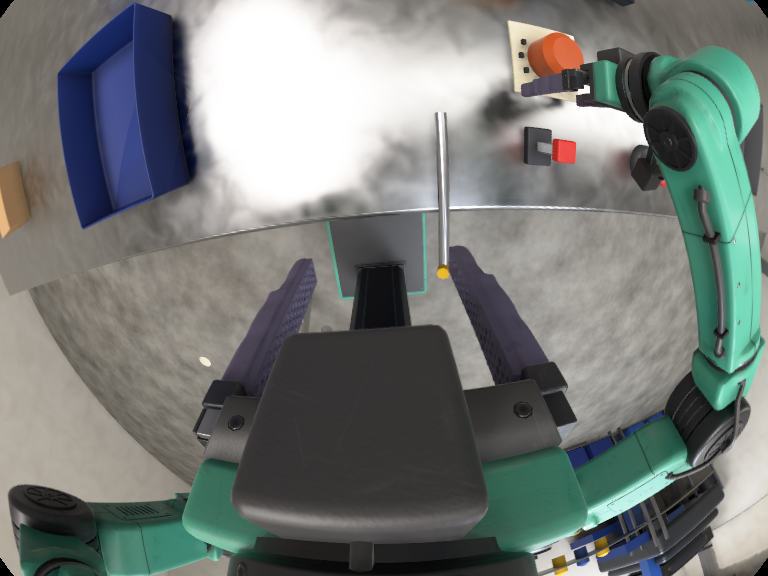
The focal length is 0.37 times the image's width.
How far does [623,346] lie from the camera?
1.850 meters

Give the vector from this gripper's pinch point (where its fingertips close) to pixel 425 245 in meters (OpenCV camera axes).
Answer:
(0.172, -0.160, 0.972)

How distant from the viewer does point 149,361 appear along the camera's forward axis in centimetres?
190.8

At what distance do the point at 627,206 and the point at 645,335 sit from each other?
2.532m

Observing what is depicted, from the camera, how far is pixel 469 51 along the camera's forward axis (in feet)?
0.860

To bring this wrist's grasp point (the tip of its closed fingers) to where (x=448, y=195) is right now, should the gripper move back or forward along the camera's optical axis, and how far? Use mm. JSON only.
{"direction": "forward", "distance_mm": 186}

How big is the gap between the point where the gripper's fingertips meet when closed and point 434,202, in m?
0.240

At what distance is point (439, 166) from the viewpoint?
33.4 cm

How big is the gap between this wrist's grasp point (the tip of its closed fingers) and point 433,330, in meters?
0.122

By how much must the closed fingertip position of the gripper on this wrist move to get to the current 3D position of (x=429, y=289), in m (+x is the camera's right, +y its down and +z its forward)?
(0.250, 0.022, 1.362)

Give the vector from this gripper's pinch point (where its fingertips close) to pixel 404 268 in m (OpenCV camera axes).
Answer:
(0.088, -0.068, 1.017)

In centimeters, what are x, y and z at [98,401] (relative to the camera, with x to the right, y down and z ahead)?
(-448.5, 178.3, 254.0)

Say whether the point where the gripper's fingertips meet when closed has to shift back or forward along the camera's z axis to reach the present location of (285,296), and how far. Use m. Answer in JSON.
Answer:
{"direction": "back", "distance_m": 0.041}

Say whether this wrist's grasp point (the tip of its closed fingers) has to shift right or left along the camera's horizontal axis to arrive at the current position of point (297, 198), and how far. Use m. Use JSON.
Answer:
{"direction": "left", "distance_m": 0.118}

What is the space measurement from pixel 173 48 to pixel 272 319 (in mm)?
472

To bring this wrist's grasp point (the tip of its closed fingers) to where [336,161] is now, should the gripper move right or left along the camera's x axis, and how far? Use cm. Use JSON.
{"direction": "left", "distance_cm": 6.1}

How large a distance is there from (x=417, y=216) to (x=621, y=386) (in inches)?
118.60

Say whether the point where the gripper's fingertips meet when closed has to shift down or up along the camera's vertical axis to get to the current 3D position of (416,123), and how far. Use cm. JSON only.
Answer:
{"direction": "up", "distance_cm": 19.5}

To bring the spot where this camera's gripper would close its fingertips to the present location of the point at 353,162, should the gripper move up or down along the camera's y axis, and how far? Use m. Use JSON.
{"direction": "up", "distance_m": 0.150}

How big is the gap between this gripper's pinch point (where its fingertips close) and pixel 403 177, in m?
0.230
